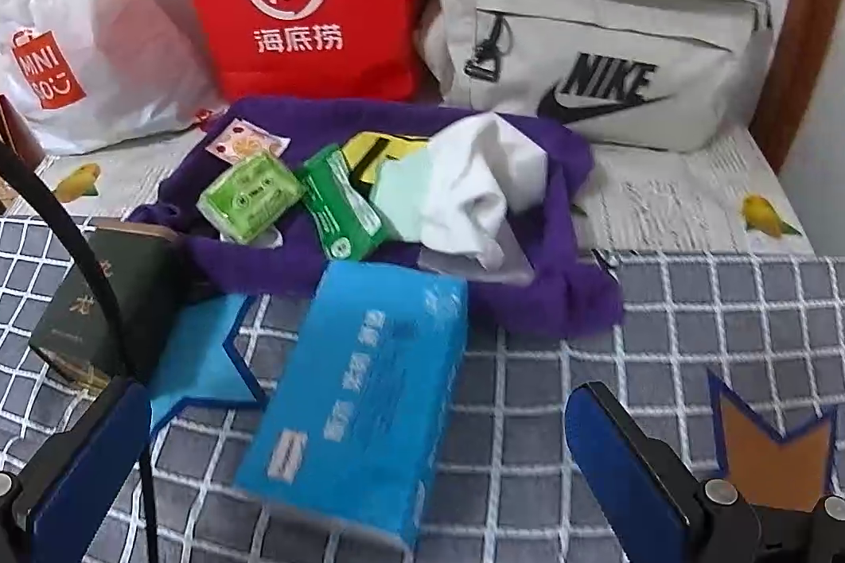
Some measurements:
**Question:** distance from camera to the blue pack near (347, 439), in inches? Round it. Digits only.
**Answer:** 9

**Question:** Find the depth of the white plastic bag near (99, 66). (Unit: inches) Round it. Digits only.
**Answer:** 17

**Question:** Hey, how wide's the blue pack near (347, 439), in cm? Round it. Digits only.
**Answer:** 9

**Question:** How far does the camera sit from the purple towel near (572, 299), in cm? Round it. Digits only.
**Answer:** 30

